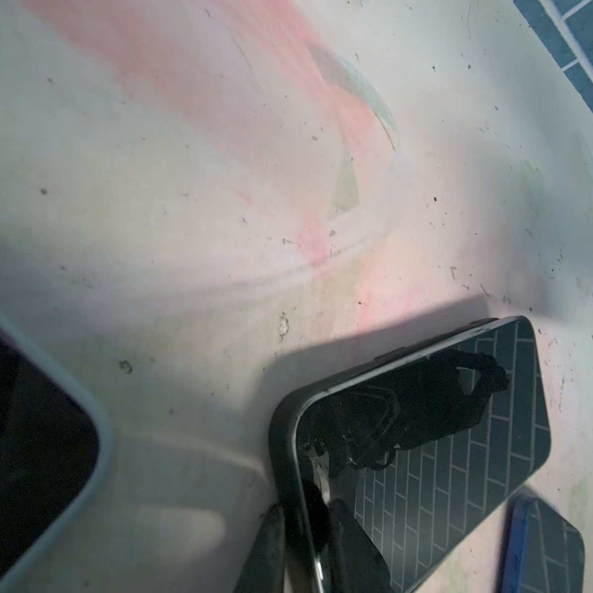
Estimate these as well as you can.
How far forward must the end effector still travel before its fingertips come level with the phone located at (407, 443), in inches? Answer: Roughly 1.0 in.
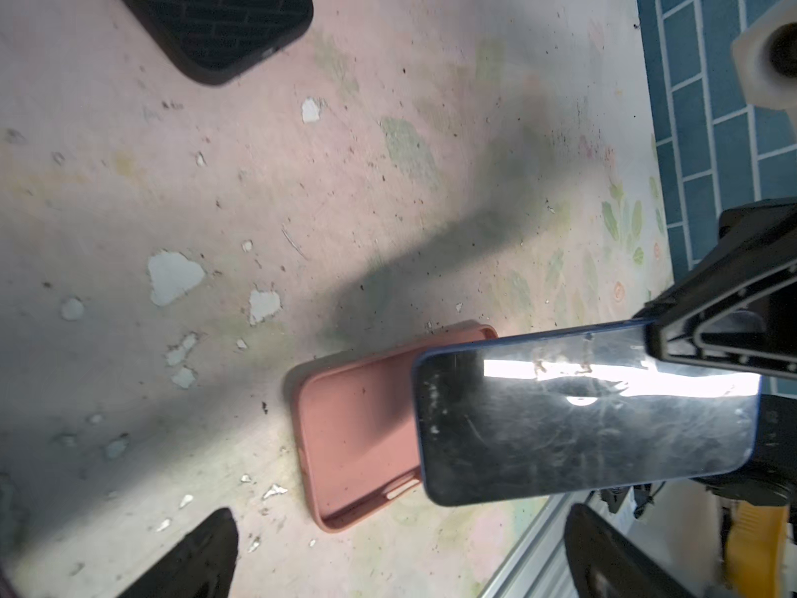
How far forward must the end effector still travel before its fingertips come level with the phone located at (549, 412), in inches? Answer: Roughly 1.5 in.
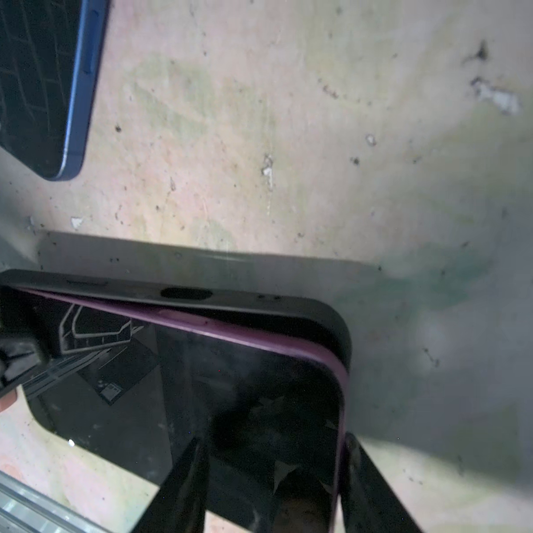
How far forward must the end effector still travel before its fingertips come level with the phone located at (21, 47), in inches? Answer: Roughly 2.7 in.
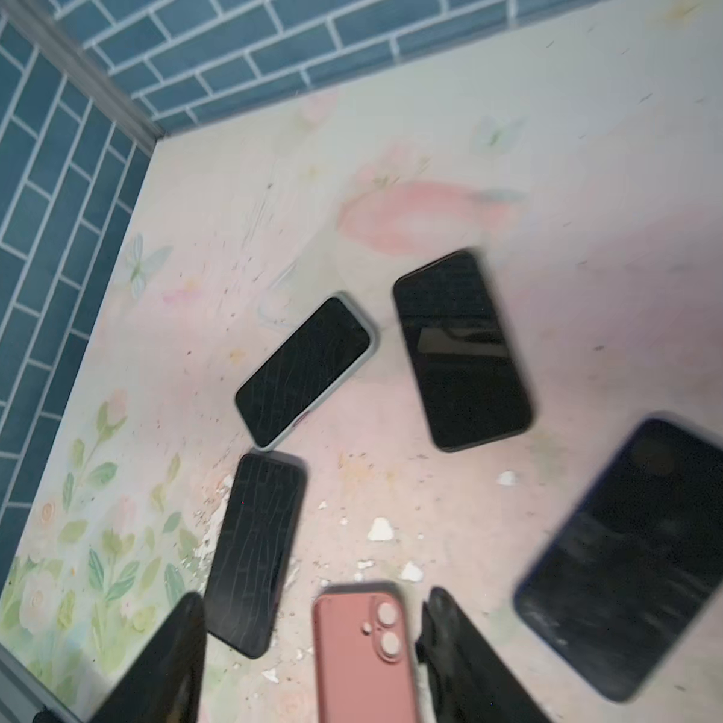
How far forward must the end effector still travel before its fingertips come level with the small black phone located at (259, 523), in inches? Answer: Roughly 8.3 in.
